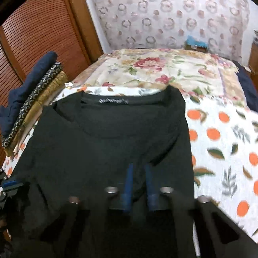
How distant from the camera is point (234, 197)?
0.315 ft

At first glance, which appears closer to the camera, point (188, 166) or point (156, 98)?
point (188, 166)

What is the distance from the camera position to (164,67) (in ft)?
2.513

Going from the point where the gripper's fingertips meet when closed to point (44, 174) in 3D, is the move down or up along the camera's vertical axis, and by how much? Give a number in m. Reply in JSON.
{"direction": "down", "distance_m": 0.025}

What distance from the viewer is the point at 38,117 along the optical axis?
0.783 ft

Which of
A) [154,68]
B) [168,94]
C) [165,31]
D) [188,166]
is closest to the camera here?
[188,166]

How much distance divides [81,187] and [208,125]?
20.2 cm

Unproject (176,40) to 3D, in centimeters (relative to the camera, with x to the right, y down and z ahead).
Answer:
(63.4, -127.9, 135.1)

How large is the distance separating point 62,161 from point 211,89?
718mm

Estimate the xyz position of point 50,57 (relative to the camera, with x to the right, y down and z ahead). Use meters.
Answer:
(-0.206, -0.185, 0.232)

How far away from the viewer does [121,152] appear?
159 millimetres

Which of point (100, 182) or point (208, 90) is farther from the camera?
point (208, 90)

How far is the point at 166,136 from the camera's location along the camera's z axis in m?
0.155

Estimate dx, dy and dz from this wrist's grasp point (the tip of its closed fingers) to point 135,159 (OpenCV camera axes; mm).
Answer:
(-6, -7, 20)

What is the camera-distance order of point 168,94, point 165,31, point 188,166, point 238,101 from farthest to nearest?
point 165,31
point 238,101
point 168,94
point 188,166

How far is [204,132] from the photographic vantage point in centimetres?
15.9

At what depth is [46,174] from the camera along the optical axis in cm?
15.3

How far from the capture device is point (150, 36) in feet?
4.749

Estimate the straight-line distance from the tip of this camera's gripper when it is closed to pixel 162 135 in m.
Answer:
0.056

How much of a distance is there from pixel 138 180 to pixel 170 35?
1.918 metres

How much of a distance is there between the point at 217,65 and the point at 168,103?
0.902 meters

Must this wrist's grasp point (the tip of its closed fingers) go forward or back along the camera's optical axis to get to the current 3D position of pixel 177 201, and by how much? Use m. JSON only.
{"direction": "back", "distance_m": 0.064}

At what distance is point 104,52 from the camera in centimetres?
192.5

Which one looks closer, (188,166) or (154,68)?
(188,166)

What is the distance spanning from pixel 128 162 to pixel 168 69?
2.574 feet

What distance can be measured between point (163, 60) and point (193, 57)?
27.2 centimetres

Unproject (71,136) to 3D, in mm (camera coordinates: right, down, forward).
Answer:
(-94, 12, 187)
